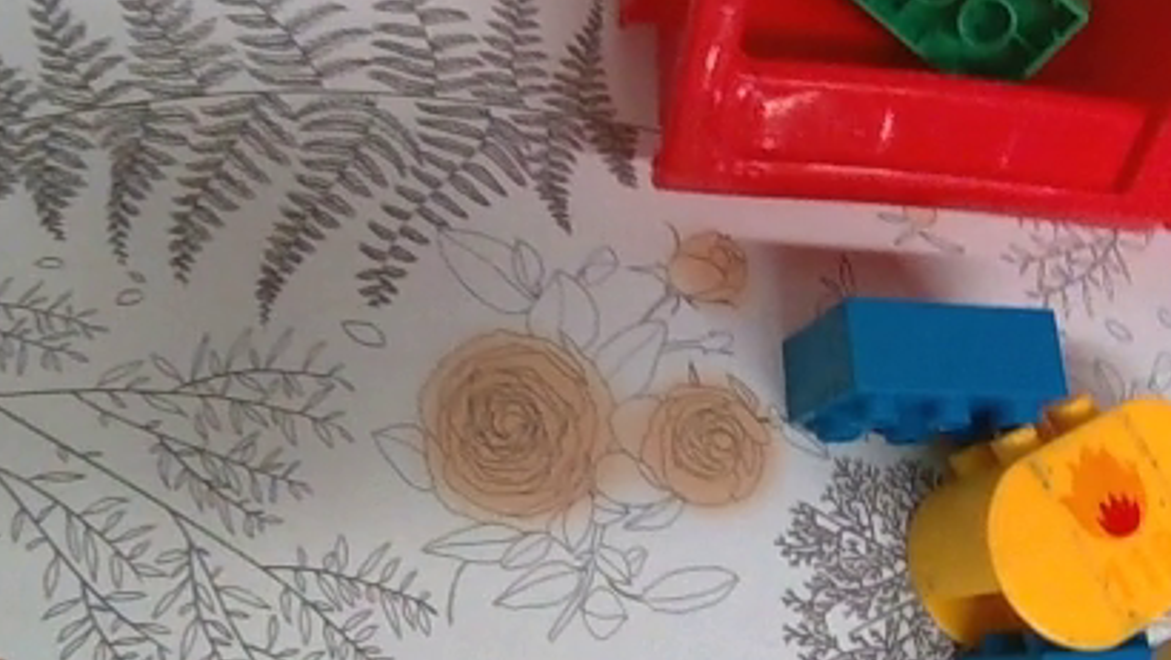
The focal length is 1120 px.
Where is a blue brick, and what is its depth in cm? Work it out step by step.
Pixel: (903, 370)
Opposite edges: (786, 367), (1062, 378)
Apparent span = √((1062 − 786)² + (378 − 367)²) = 276 px
Physical span ≈ 5.6 cm
Depth = focal length × physical span / apparent span = 1120 × 5.6 / 276 = 22.7 cm
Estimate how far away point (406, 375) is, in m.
0.228
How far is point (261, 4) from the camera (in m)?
0.248
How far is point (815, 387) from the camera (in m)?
0.231
